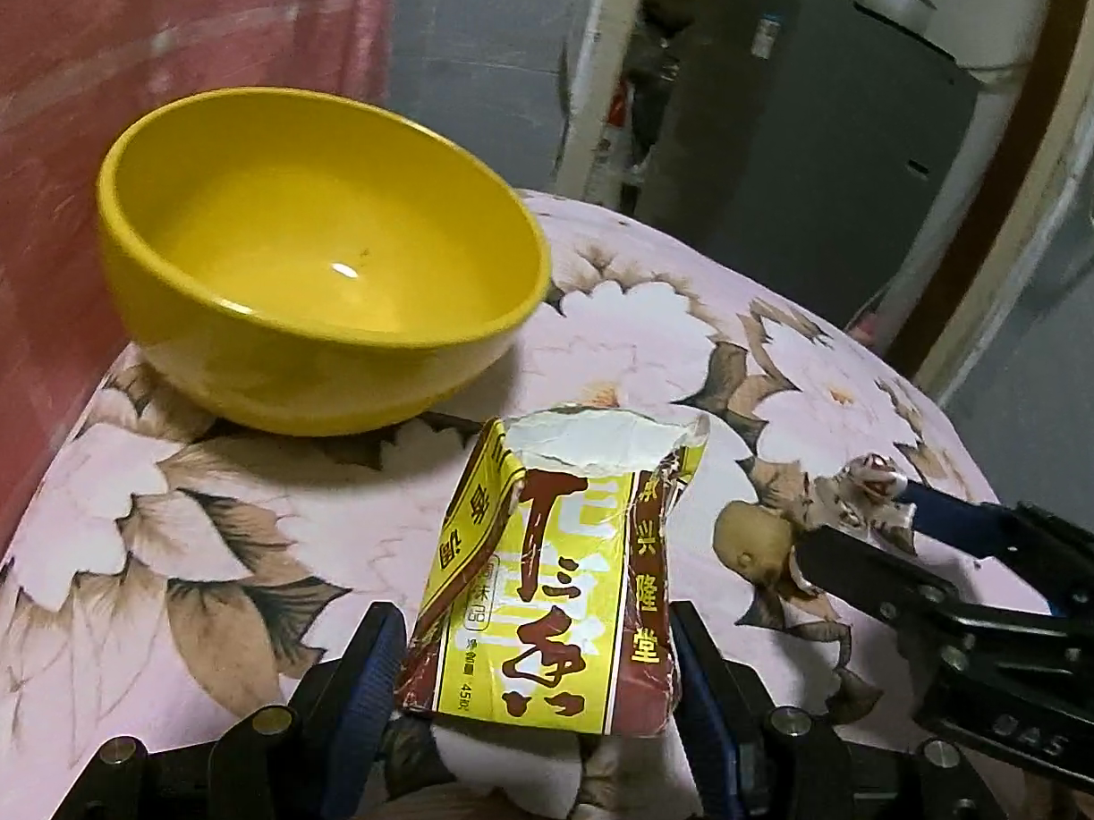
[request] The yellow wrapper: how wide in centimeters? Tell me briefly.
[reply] Around 4.8 cm across.
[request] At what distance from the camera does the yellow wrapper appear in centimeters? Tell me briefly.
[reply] 10.3 cm or so.
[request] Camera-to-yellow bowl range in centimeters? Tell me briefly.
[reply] That's 19.2 cm.
